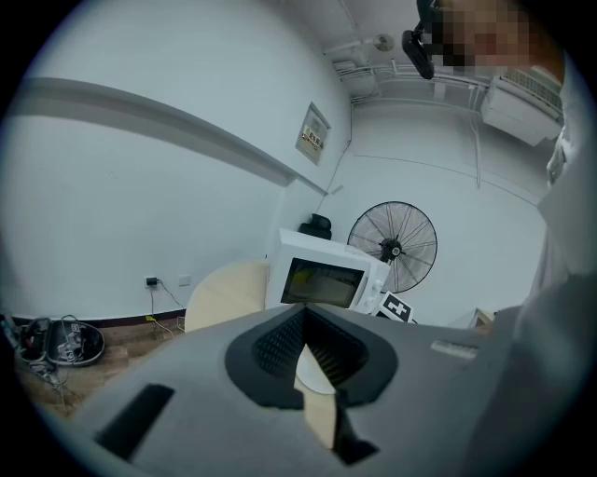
How far is the fan seen at (392,248) from me, looking through this camera? (in metres)
1.07 m

Find the distance between the microwave seen at (323,279) and the camera. (in metres)
0.45 m

Verify: the point at (360,141) has smaller depth from the camera than the point at (252,220). Answer yes or no.
no

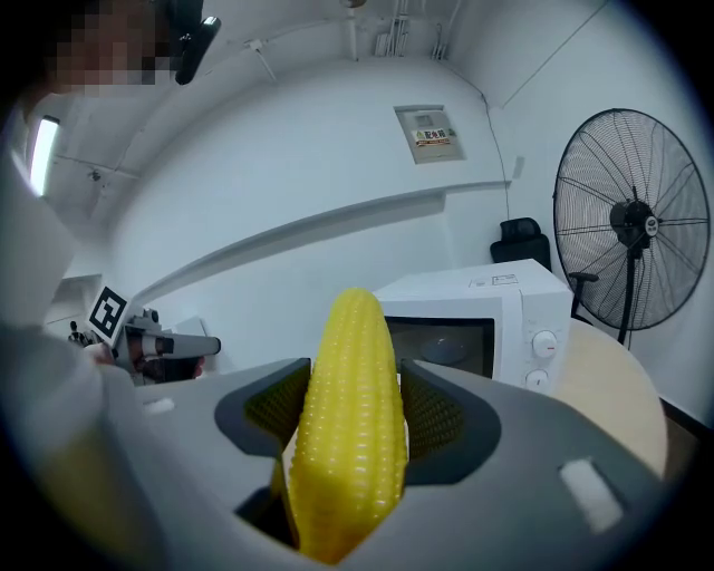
How far is the corn seen at (353,402) from me, looking through this camera? (in metres)
0.06 m

Find the distance between the point at (223,183) and the camera. (in metres)
1.07 m

Verify: the point at (285,347) has smaller depth from the camera than the point at (430,277). Answer yes or no.
no

